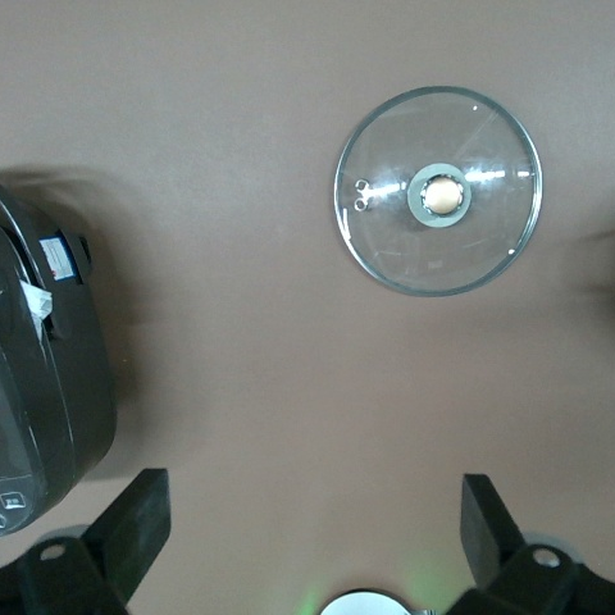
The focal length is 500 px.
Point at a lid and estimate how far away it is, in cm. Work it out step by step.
Location: (438, 180)
Edges: (438, 87), (438, 295)
Size in the image = 295 − 87 = 208 px
Actual size ≈ 23.9 cm
Depth = focal length × actual size / size in the image = 500 × 23.9 / 208 = 57.5 cm
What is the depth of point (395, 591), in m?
0.705
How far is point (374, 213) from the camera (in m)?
0.593
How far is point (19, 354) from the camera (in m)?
0.456
